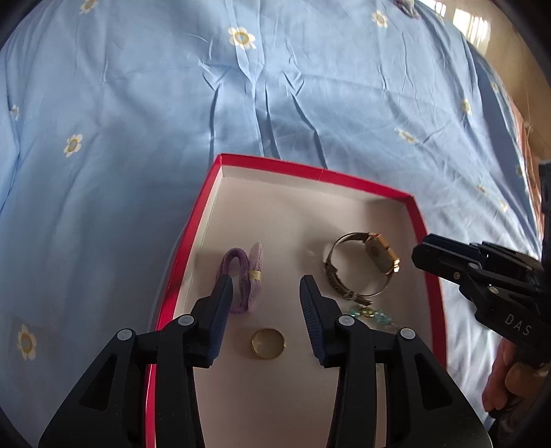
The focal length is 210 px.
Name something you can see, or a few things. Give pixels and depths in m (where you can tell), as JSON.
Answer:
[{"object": "purple hair tie", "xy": [246, 276]}, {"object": "red box", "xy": [310, 171], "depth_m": 0.190}, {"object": "blue flowered bedsheet", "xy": [138, 172], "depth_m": 0.217}, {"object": "gold ring", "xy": [268, 344]}]

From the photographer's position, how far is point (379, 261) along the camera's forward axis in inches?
6.41

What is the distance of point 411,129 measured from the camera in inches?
12.07

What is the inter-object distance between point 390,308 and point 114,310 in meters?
0.226

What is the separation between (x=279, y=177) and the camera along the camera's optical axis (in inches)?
7.74

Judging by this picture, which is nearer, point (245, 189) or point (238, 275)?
point (238, 275)

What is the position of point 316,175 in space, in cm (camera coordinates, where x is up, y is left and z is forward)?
(4.8, -4.8, 19.3)

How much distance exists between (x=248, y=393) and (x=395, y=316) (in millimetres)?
129

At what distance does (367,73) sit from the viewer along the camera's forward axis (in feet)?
0.970

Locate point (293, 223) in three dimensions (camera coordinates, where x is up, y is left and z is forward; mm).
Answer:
(2, -24, 182)

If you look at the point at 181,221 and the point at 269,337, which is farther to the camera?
the point at 181,221

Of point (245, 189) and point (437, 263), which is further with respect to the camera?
point (245, 189)

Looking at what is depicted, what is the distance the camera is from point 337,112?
0.293m

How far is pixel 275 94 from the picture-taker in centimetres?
28.9

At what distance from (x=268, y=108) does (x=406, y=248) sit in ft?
0.877

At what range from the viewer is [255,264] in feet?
0.451

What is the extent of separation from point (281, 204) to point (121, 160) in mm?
220

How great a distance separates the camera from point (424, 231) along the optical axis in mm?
167
